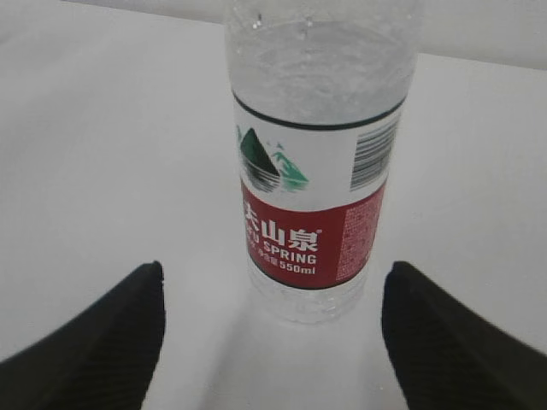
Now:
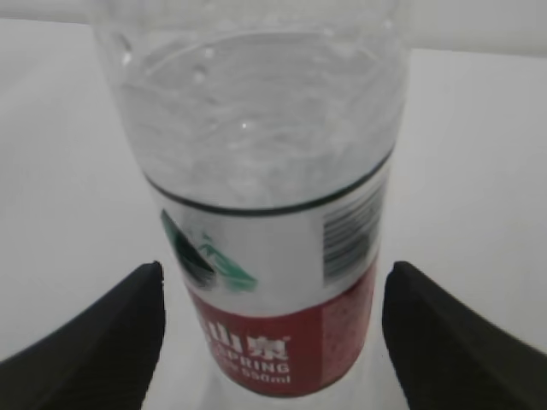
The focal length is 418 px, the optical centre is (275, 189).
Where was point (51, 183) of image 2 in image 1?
[103, 137]
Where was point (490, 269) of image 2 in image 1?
[468, 224]
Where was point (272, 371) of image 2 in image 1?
[303, 261]
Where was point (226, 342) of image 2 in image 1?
[273, 237]
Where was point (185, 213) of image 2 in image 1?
[267, 129]
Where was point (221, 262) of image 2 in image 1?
[286, 166]
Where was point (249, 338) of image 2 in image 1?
[291, 231]
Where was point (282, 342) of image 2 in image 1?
[315, 235]
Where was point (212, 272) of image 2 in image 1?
[277, 175]
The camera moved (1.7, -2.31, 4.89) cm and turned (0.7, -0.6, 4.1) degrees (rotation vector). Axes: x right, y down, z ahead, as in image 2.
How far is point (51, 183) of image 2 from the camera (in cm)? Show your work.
Same point in image 1: (103, 137)
Lens distortion: small
Without the rotation = (103, 137) rotated by (-0.7, 0.6, -4.1) degrees = (105, 155)
Parallax in x = 105 - 51 = 54 px
Pixels from centre = 105 - 275 = -170 px
Depth = (focal length * move right - pixels from centre * move ahead) / parallax = (418 * 1.7 - (-170) * 4.89) / 54 = (710.6 - (-831.3)) / 54 = 1541.9 / 54 = 28.6 cm
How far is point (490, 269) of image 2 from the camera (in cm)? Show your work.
Same point in image 1: (468, 224)
Lens distortion: small
Without the rotation = (468, 224) rotated by (-0.7, 0.6, -4.1) degrees = (476, 215)
Parallax in y = 215 - 269 = -54 px
Pixels from centre = 215 - 189 = 26 px
Depth = (focal length * move down - pixels from centre * move ahead) / parallax = (418 * (-2.31) - 26 * 4.89) / (-54) = (-965.58 - 127.14) / (-54) = -1092.72 / (-54) = 20.2 cm
